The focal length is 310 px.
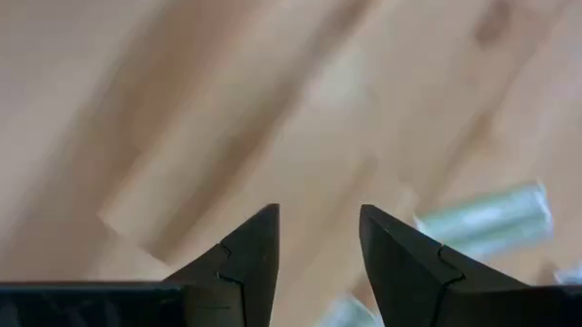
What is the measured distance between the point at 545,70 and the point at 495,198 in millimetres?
85

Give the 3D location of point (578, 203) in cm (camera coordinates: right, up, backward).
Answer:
(18.3, -2.6, -19.6)

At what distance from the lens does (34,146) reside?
0.154 m

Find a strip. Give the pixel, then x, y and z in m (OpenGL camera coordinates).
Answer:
[484,220], at (0.117, -0.034, -0.187)

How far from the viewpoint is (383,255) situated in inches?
3.22

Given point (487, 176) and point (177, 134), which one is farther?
point (487, 176)

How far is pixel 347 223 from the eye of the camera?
17.7 centimetres

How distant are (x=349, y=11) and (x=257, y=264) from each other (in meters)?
0.155

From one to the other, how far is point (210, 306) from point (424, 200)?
6.58 inches

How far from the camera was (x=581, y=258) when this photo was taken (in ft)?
0.649

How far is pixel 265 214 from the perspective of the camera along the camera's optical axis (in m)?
0.094

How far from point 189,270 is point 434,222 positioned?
16.1cm

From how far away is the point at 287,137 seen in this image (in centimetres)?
17.1

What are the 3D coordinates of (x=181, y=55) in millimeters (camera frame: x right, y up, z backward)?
(-57, 56, -163)

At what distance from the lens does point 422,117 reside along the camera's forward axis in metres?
0.181

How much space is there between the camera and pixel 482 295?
47 mm

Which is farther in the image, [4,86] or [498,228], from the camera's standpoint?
[498,228]

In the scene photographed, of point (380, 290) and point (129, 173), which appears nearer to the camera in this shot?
point (380, 290)
